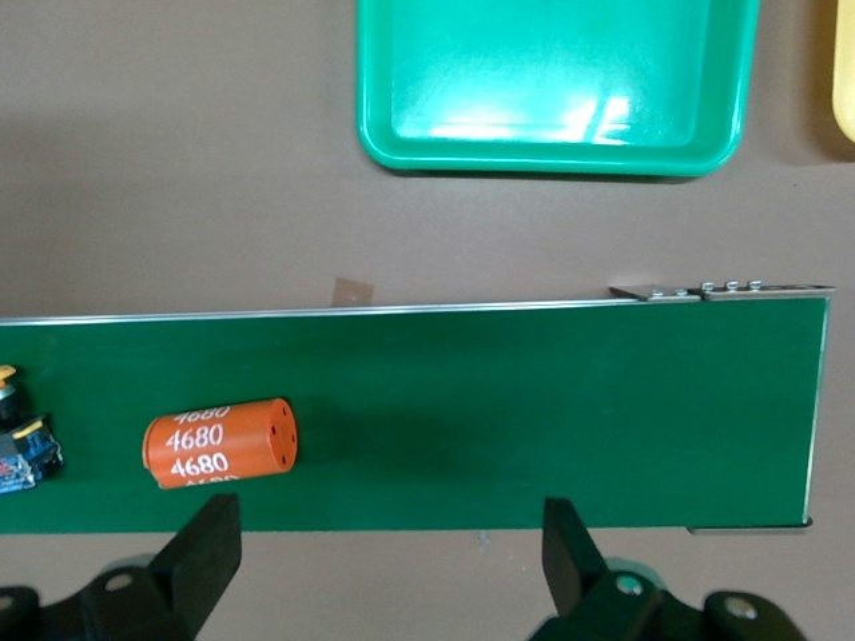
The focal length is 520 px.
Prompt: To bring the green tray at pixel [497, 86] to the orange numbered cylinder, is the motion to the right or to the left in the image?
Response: left

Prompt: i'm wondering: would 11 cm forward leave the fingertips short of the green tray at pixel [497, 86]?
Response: yes

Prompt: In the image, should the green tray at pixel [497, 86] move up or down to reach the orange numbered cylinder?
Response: down

